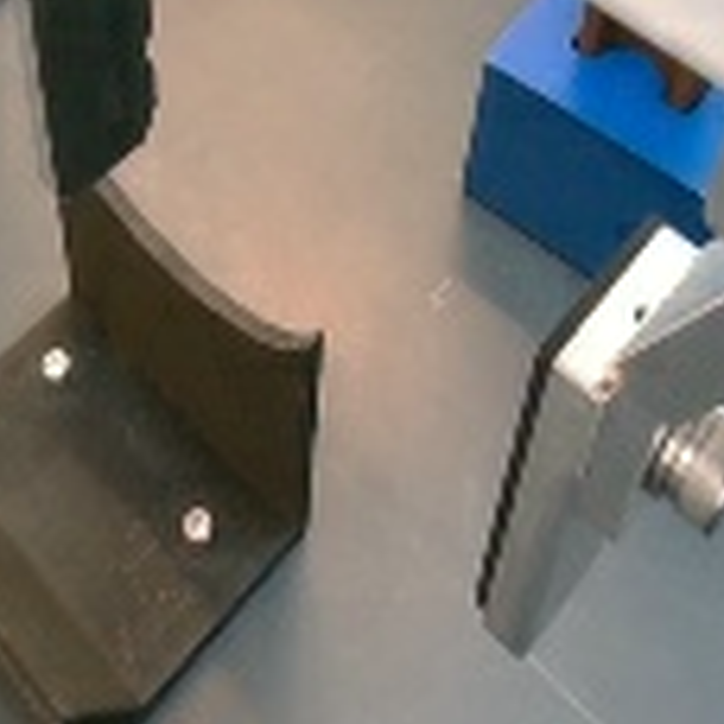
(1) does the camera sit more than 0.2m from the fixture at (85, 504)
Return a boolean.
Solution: true
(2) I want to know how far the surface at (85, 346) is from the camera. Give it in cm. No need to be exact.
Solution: 37
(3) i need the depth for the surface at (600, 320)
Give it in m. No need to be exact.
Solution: 0.11
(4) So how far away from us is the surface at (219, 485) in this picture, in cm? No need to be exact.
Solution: 34
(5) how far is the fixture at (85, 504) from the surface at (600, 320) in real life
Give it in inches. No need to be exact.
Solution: 10
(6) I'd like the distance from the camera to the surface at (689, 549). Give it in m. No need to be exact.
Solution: 0.36
